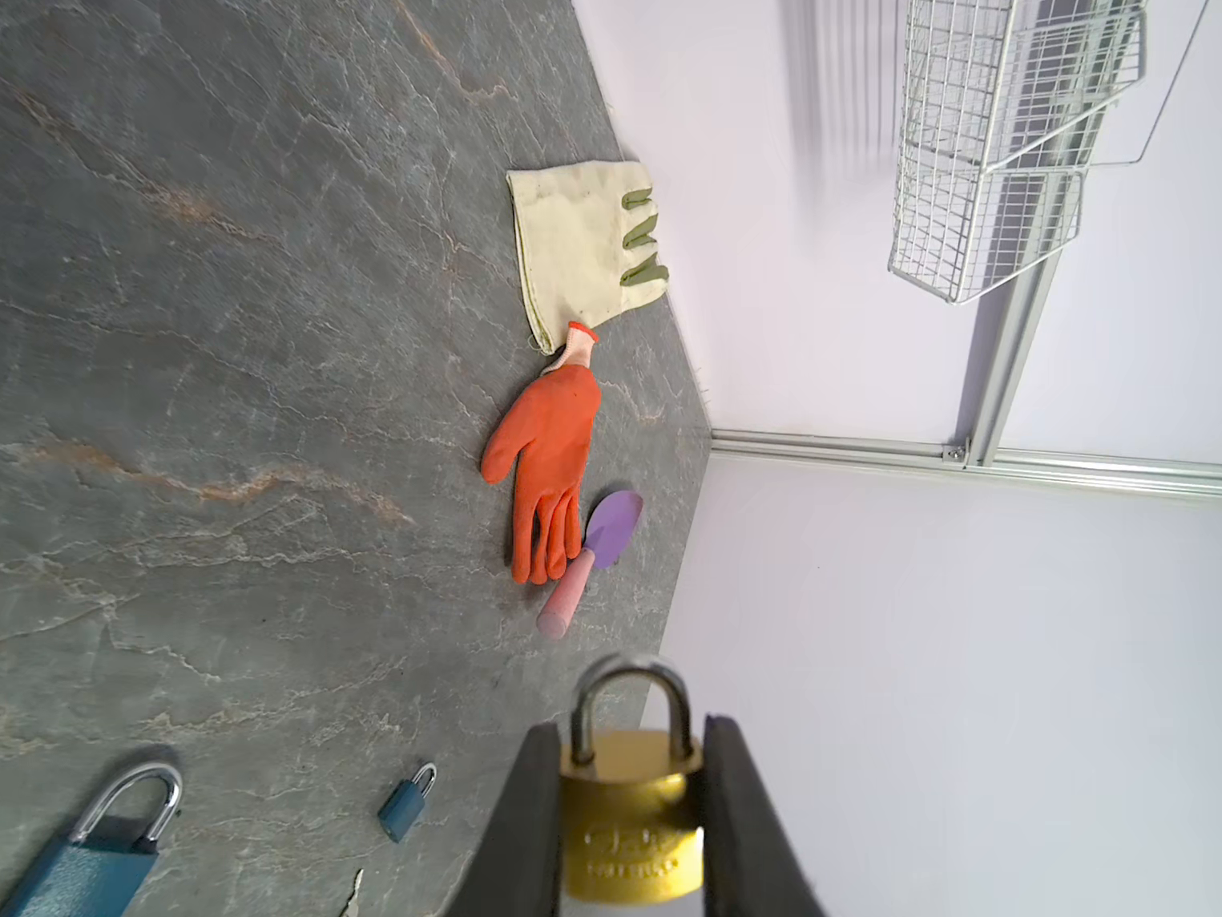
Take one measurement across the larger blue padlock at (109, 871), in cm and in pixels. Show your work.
Actual size ≈ 3.6 cm
Opposite edges: (58, 835), (138, 891)
Size in the image = √((138 - 58)² + (891 - 835)²) = 98 px
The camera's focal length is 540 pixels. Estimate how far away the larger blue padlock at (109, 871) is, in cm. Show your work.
Depth = focal length × actual size / size in the image = 540 × 3.6 / 98 = 19.8 cm
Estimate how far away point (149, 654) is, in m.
0.221
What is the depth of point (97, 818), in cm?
20.8
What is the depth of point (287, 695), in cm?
27.5
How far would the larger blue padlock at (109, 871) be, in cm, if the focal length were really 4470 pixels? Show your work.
Depth = focal length × actual size / size in the image = 4470 × 3.6 / 98 = 164.2 cm
